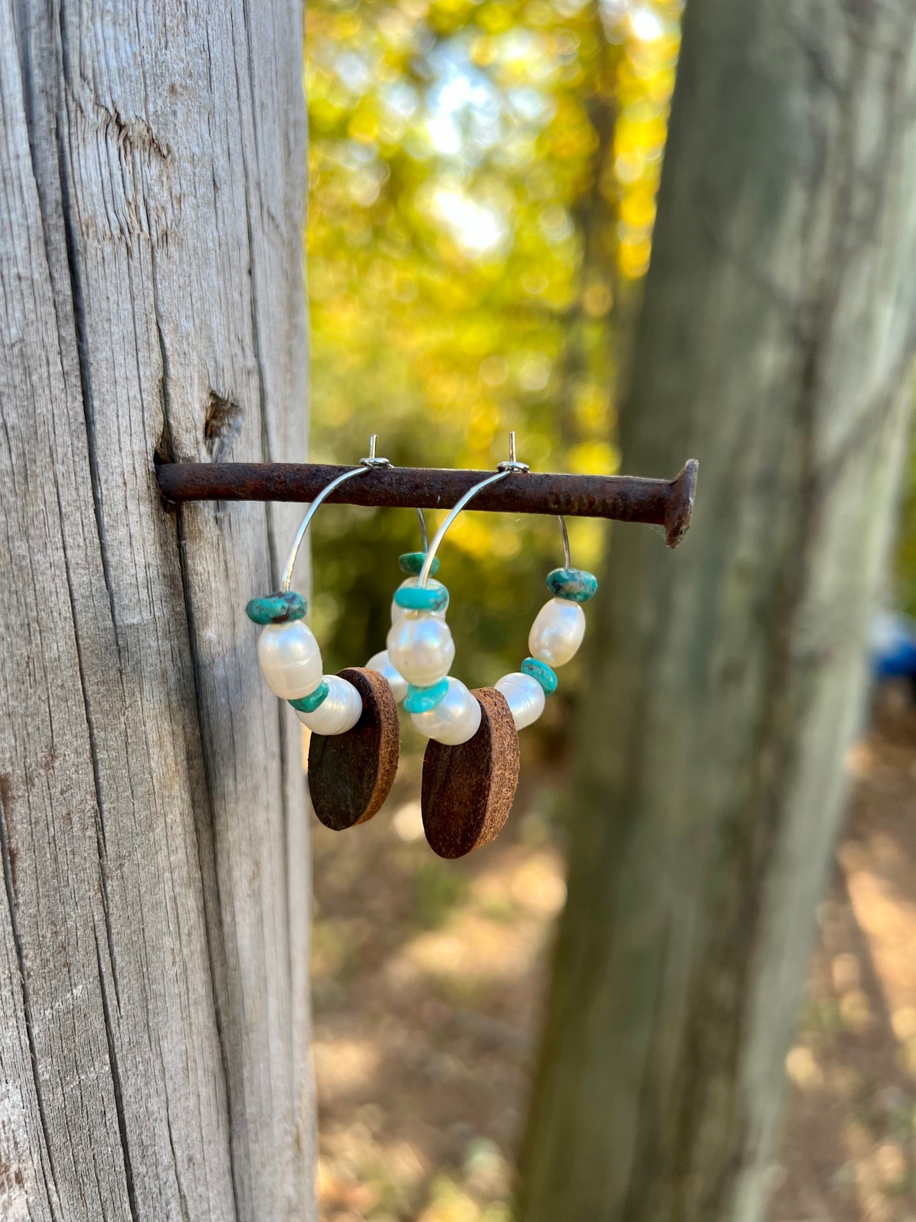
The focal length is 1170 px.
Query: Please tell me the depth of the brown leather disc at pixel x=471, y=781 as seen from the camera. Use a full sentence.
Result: The z-distance from the camera to the brown leather disc at pixel x=471, y=781 is 5.5 in.
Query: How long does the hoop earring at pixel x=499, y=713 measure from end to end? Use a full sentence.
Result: The object referred to as the hoop earring at pixel x=499, y=713 is roughly 2.0 in long.
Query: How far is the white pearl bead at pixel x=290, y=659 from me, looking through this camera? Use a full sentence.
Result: The white pearl bead at pixel x=290, y=659 is at a depth of 5.0 in.
